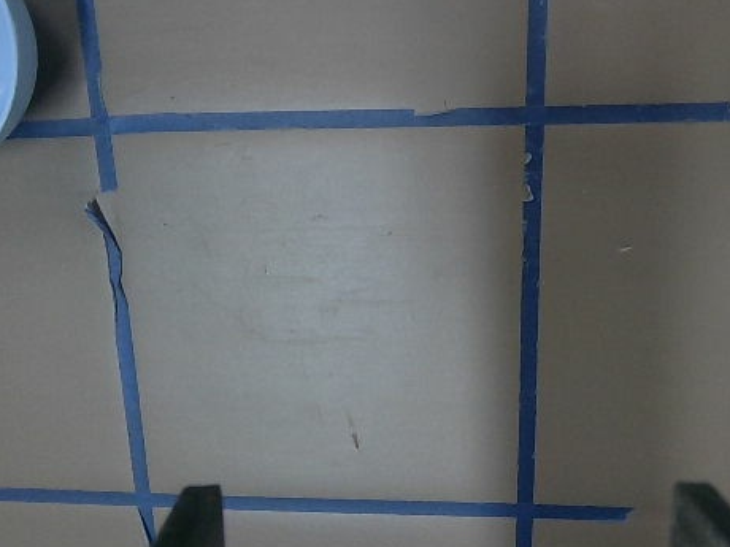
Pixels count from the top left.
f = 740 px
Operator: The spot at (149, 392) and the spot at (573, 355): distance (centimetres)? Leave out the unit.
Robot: 25.5
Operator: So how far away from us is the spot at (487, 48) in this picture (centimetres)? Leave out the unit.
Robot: 37.9
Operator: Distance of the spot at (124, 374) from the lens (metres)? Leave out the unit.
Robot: 0.457
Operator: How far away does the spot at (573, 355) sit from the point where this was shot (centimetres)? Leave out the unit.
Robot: 42.2
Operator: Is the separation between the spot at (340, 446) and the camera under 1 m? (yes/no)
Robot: yes
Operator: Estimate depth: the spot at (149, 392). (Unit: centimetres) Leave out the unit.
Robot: 45.9
